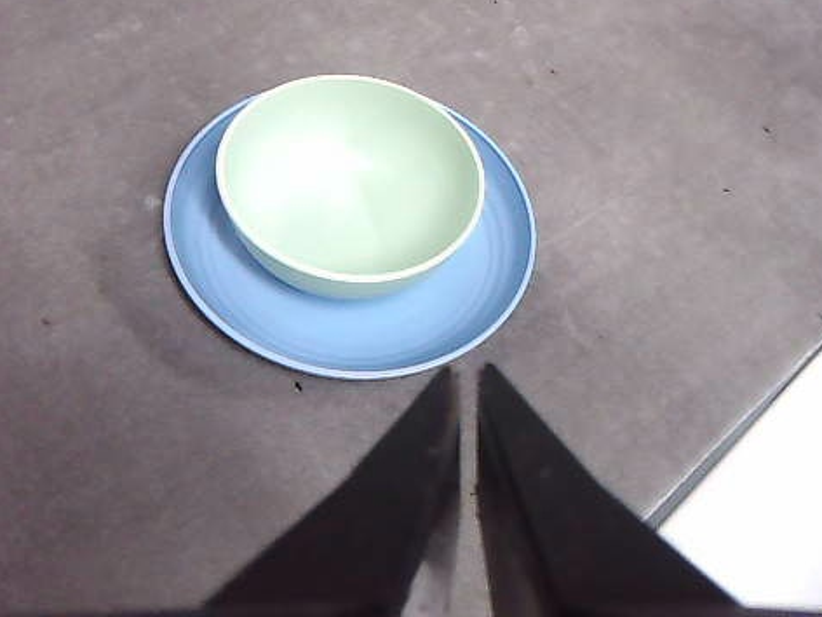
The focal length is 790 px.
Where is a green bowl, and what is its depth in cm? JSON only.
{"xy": [349, 180], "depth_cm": 45.9}
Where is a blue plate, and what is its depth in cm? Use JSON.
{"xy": [411, 330], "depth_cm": 41.4}
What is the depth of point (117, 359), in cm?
37.9
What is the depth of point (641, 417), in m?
0.419
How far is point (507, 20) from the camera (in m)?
0.600
